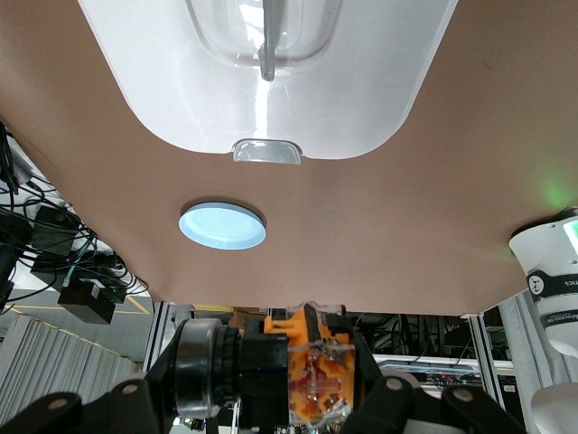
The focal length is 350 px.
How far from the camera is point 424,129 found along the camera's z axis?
0.502 metres

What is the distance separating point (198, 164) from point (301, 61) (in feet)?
1.257

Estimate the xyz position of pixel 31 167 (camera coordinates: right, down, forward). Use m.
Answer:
(-0.482, -0.094, 0.641)

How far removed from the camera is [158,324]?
1.262 metres

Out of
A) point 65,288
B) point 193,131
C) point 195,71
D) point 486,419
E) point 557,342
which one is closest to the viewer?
point 486,419

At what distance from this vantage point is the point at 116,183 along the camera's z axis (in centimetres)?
65.6

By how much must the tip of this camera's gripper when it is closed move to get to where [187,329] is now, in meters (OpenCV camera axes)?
(-0.029, -0.017, -0.030)

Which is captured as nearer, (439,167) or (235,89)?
(235,89)

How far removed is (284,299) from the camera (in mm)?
1210

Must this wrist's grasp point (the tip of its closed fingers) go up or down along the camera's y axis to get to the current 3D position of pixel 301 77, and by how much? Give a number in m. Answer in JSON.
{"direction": "up", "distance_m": 0.164}

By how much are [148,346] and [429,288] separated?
37.91 inches

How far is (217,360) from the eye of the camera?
0.126 meters

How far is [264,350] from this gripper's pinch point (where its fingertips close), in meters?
0.042

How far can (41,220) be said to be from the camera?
0.780 metres

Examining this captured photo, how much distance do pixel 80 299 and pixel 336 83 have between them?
3.445 feet

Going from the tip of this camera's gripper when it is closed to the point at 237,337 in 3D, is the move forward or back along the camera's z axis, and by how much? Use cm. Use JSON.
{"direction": "back", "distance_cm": 3.1}

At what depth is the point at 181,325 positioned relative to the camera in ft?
0.453

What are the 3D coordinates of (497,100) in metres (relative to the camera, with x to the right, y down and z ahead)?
(0.269, -0.153, 0.452)

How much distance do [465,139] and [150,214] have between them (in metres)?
0.616

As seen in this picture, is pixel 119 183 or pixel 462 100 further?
pixel 119 183

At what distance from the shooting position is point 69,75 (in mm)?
448

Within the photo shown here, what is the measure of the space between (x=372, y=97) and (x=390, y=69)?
26mm

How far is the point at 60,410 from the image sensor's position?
0.099m

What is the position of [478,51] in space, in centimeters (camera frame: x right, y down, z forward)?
(21.4, -19.0, 39.6)

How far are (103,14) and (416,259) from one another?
825 mm

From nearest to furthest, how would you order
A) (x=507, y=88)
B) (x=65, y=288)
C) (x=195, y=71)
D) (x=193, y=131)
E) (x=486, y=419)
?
(x=486, y=419)
(x=195, y=71)
(x=193, y=131)
(x=507, y=88)
(x=65, y=288)

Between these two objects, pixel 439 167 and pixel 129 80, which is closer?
pixel 129 80
